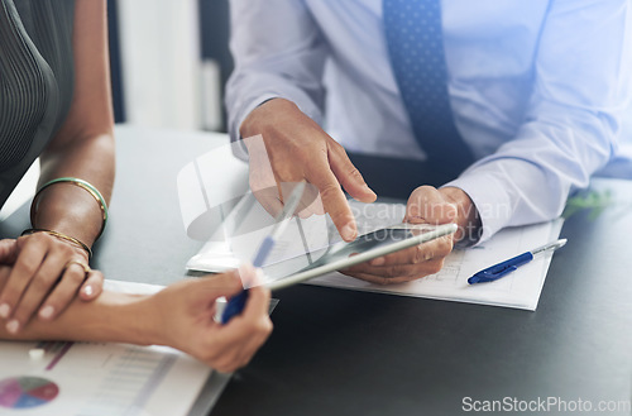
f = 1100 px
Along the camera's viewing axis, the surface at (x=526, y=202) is 121.6 centimeters out.
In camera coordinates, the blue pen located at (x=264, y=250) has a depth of 101.0 centimeters.
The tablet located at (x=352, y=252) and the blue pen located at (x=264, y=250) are 8.0 centimeters apart.
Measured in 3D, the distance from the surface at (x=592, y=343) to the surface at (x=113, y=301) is 43.2 centimeters.
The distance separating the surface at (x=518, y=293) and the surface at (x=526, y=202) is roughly 18.3 centimeters.
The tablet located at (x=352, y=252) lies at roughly 100.6 centimeters from the camera.
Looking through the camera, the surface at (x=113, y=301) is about 97.4 centimeters away.
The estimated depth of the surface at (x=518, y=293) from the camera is 106.0 centimeters.
